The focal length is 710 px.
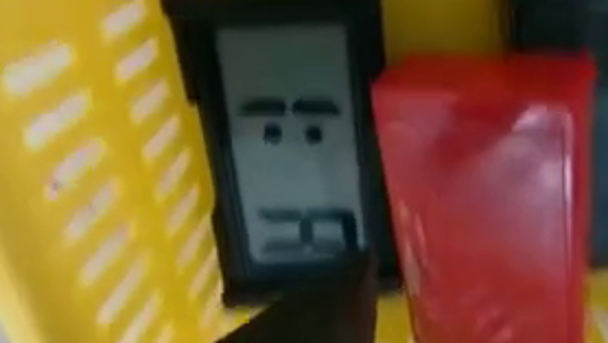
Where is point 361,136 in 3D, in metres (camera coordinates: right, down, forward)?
(0.011, -0.006, 0.127)

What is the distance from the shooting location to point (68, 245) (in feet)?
0.337

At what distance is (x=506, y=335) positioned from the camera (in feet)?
0.418

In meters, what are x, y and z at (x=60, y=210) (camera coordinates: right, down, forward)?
(-0.031, 0.005, 0.101)

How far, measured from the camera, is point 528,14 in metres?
0.114

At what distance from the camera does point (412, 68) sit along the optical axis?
0.113 metres

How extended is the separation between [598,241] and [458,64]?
0.049 metres

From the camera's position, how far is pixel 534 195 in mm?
109

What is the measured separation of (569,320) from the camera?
0.121 m

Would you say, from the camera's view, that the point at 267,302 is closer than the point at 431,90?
No

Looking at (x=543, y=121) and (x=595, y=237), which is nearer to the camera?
(x=543, y=121)

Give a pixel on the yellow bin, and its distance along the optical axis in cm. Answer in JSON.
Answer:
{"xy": [29, 158], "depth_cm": 9.6}

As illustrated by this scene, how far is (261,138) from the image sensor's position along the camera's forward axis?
13.0 cm

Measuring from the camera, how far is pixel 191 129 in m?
0.132

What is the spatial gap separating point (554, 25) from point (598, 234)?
0.044 meters

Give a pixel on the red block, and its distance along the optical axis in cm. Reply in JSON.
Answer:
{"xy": [486, 210], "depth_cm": 11.4}

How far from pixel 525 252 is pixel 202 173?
0.060m

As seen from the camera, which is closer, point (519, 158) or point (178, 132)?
point (519, 158)

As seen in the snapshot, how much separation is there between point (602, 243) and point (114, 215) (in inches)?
3.47
